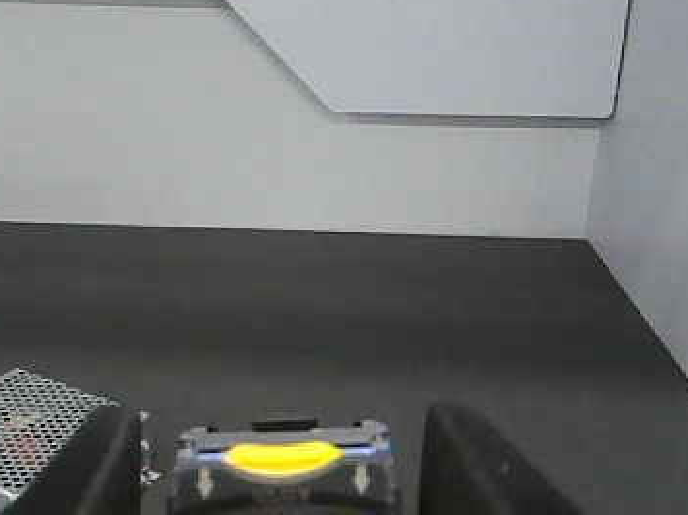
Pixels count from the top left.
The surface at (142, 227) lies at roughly 0.977 m from the camera.
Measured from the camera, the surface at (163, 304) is 0.798 m away.
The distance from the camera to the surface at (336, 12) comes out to 0.874 m.
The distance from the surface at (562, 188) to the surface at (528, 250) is 0.077 m.
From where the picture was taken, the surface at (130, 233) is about 0.956 m away.
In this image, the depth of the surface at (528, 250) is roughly 0.949 m.
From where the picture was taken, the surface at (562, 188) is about 0.973 m away.
